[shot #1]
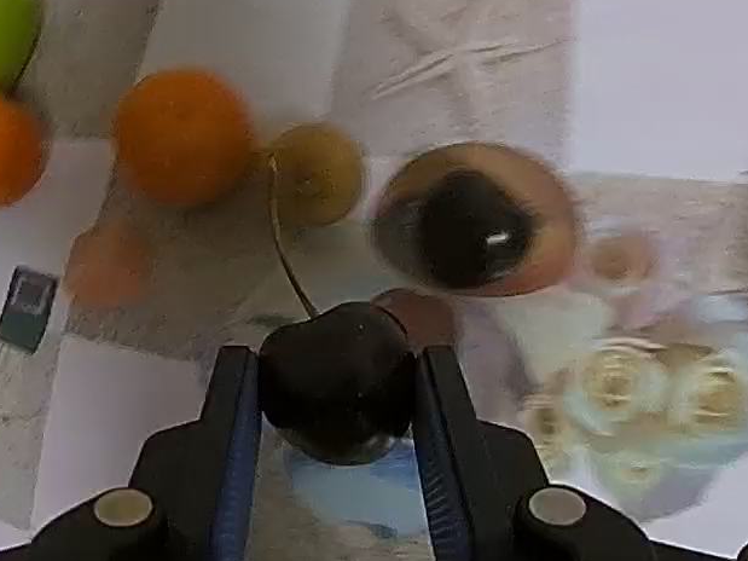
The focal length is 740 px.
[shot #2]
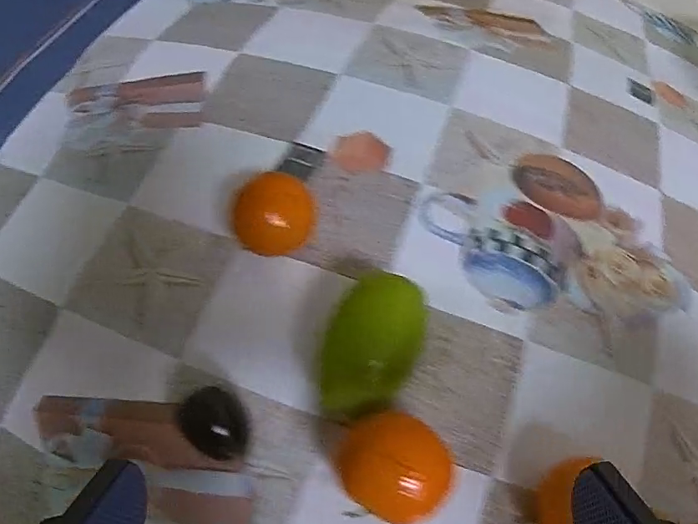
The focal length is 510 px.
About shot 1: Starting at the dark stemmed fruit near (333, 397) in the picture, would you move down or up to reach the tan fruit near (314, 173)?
up

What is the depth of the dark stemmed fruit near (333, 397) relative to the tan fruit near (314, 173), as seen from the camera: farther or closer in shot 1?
closer

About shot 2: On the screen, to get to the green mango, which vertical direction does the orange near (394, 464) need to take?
up

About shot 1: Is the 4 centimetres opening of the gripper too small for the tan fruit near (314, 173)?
no

